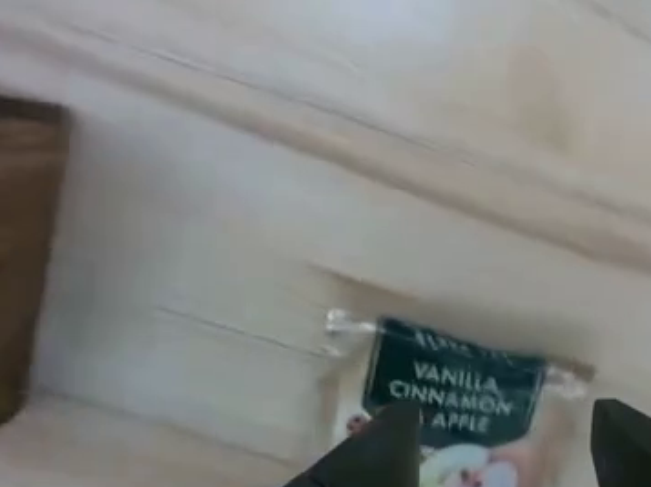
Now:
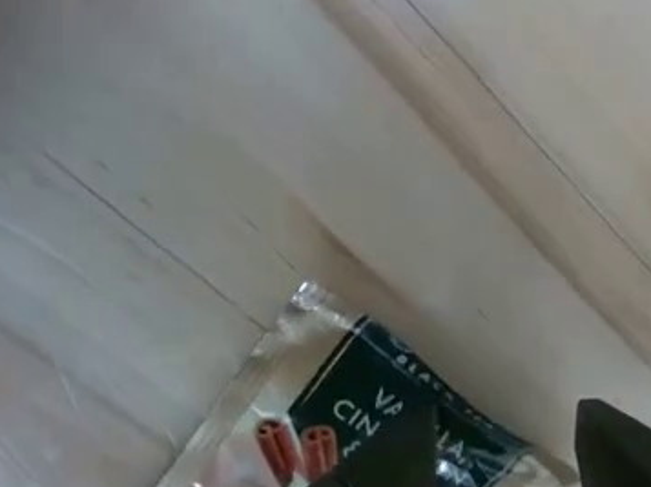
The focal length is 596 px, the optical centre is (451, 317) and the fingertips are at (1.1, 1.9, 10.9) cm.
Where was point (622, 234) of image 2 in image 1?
[533, 178]
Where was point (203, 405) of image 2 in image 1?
[306, 426]
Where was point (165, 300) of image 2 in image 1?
[250, 363]
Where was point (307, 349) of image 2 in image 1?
[352, 356]
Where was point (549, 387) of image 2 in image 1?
[538, 310]
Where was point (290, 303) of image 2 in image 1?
[327, 330]
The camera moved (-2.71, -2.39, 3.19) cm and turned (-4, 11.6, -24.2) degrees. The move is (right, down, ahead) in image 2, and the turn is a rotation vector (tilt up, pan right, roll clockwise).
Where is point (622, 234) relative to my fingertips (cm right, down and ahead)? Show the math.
Same point in image 1: (533, 178)
Lens distortion: small
Corrected for the turn = (533, 178) rotated by (4, -11.6, 24.2) degrees = (474, 158)
Disparity in x = 474 - 622 = -148 px
Pixels from centre = 474 - 451 = 23 px
Depth = (focal length * move right - pixels from centre * move ahead) / disparity = (596 * (-2.71) - 23 * 3.19) / (-148) = (-1615.16 - 73.37) / (-148) = -1688.53 / (-148) = 11.4 cm
Right of the camera = (x - centre x) * depth / focal length = (622 - 451) * 11.4 / 596 = 3.3 cm
Down from the camera = (y - centre y) * depth / focal length = (234 - 317) * 11.4 / 596 = -1.6 cm
From the fingertips = (right, down, depth) - fingertips = (3.3, -1.6, 11.4) - (1.1, 1.9, 10.9) = (2.2, -3.5, 0.5) cm
If I closed now, would that point be between the fingertips? no
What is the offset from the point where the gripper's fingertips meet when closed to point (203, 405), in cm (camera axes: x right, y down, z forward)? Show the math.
Same point in image 1: (306, 426)
Lens distortion: small
Corrected for the turn = (306, 426) rotated by (4, -11.6, 24.2) degrees = (148, 291)
Disparity in y = 291 - 405 = -114 px
Pixels from centre = 291 - 317 = -26 px
Depth = (focal length * move down - pixels from centre * move ahead) / disparity = (596 * (-2.39) - (-26) * 3.19) / (-114) = (-1424.44 - (-82.94)) / (-114) = -1341.5 / (-114) = 11.8 cm
Right of the camera = (x - centre x) * depth / focal length = (203 - 451) * 11.8 / 596 = -4.9 cm
Down from the camera = (y - centre y) * depth / focal length = (405 - 317) * 11.8 / 596 = 1.7 cm
From the fingertips = (right, down, depth) - fingertips = (-4.9, 1.7, 11.8) - (1.1, 1.9, 10.9) = (-6.0, -0.2, 0.9) cm
If I closed now, would that point be between the fingertips? no
